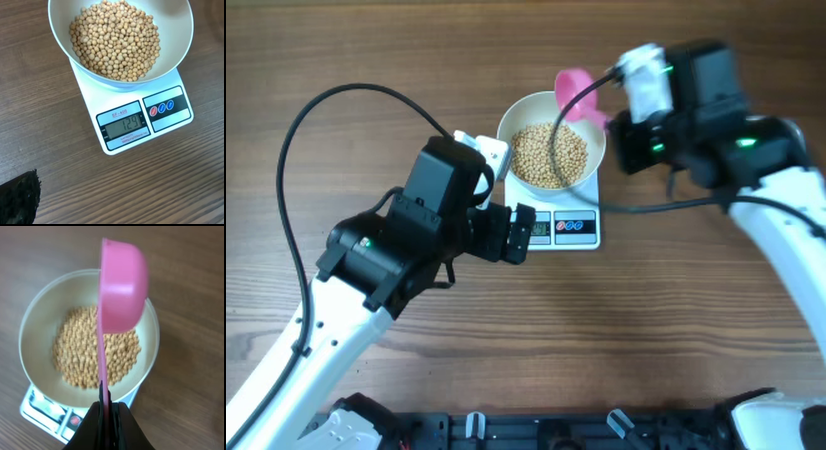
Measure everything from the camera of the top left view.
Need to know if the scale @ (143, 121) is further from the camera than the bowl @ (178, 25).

Yes

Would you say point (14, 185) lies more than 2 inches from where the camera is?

Yes

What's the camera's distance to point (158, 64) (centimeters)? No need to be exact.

About 28 centimeters

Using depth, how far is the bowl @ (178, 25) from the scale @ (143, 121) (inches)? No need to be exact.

About 6 inches

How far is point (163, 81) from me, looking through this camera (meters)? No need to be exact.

About 0.30 meters

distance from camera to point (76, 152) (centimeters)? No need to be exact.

About 30 centimeters

